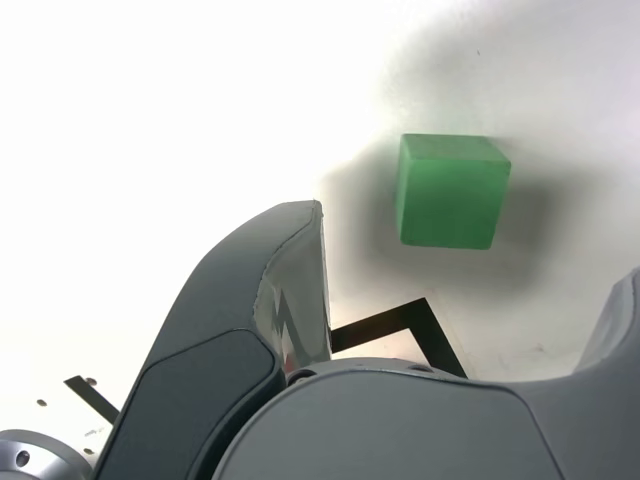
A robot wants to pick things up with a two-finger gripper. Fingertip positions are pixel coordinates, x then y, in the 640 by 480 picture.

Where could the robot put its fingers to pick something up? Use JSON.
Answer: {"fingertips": [[371, 171], [510, 189]]}

